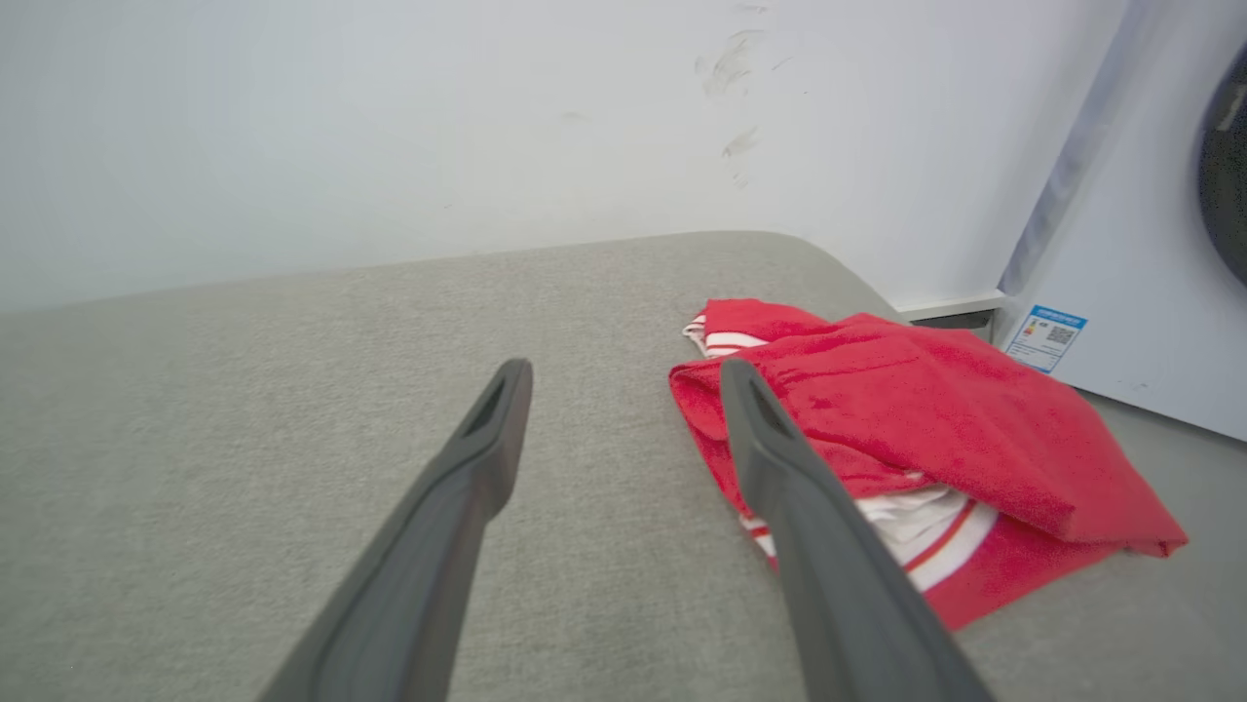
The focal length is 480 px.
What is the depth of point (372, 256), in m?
0.602
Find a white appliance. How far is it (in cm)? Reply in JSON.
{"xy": [1141, 244], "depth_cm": 58.8}
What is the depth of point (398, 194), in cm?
56.5
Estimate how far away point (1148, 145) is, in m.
0.543
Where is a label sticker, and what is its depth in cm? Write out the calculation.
Location: (1046, 337)
Opposite edges: (1024, 321), (1067, 350)
Apparent size = sqrt((1067 - 1024)^2 + (350 - 321)^2) = 52 px
Real size: about 7.8 cm
Depth = focal length * real size / apparent size = 480 * 7.8 / 52 = 72.0 cm
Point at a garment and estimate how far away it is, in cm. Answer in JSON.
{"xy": [926, 418], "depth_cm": 20.1}
